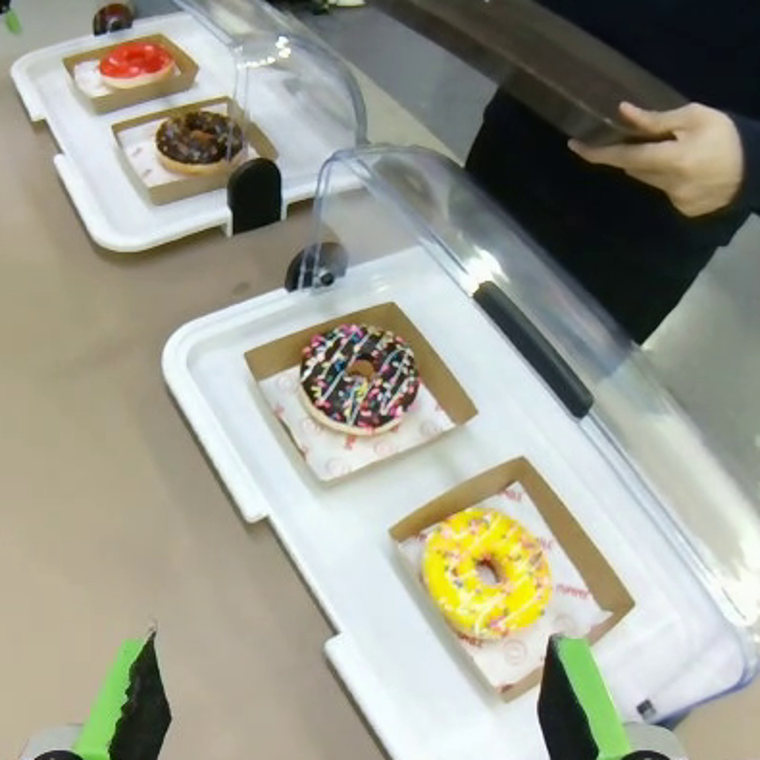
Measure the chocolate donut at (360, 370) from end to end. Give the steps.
Actual size ≈ 9.0 cm
Opposite edges: (301, 379), (418, 379)
Size in the image = 418 − 301 = 117 px
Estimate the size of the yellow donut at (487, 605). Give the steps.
Actual size ≈ 8.8 cm
Opposite edges: (458, 515), (515, 628)
Size in the image = √((515 − 458)² + (628 − 515)²) = 127 px
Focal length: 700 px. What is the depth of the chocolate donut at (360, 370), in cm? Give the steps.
Depth = focal length × actual size / size in the image = 700 × 9.0 / 117 = 53.8 cm
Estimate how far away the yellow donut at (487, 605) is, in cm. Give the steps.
Depth = focal length × actual size / size in the image = 700 × 8.8 / 127 = 48.5 cm
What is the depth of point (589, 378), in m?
0.352
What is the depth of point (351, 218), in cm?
52.2
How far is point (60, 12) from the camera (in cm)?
251.4
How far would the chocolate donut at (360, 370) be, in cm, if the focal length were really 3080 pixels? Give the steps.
Depth = focal length × actual size / size in the image = 3080 × 9.0 / 117 = 236.9 cm
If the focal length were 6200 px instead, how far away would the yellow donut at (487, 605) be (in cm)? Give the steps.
Depth = focal length × actual size / size in the image = 6200 × 8.8 / 127 = 429.6 cm
